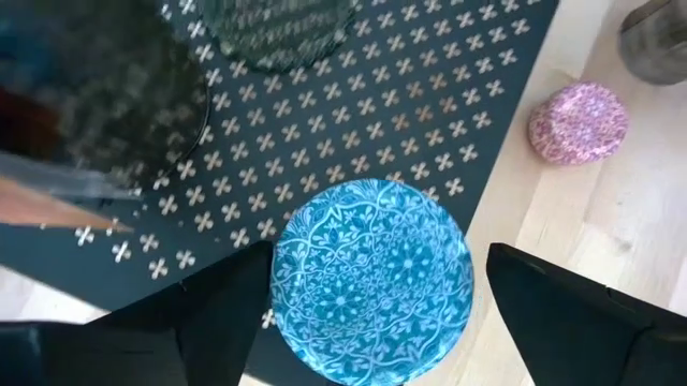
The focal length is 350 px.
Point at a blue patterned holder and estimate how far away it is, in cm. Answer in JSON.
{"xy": [370, 281], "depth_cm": 9.9}
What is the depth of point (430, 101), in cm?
15.1
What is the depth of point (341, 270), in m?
0.099
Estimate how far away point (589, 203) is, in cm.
29.3
